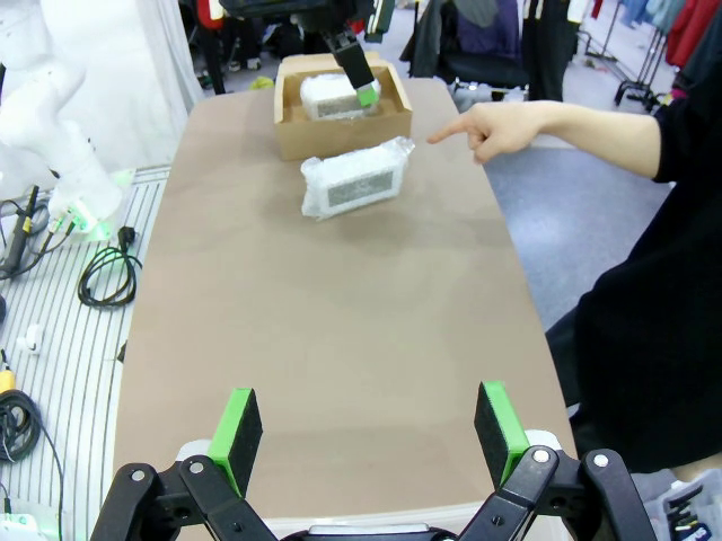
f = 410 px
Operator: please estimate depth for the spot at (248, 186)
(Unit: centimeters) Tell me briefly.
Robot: Its depth is about 70.2 cm.
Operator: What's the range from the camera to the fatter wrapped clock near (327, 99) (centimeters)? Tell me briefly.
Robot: Maybe 73.5 cm.
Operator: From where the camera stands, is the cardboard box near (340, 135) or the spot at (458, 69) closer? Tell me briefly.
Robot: The closer one is the cardboard box near (340, 135).
